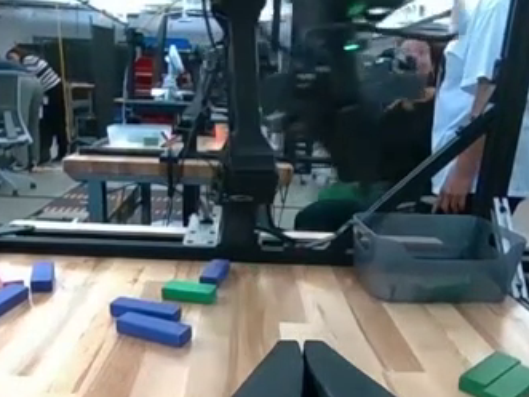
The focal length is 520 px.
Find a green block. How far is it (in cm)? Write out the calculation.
Position in the image: (181, 290)
Edge pixels: (163, 289), (216, 294)
Span in the image = √((216 − 163)² + (294 − 289)²) = 53 px
Physical span ≈ 6.5 cm
Depth = focal length × physical span / span in the image = 520 × 6.5 / 53 = 63.8 cm
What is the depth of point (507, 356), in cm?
49.6
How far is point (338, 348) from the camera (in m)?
0.526
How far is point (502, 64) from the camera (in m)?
0.685
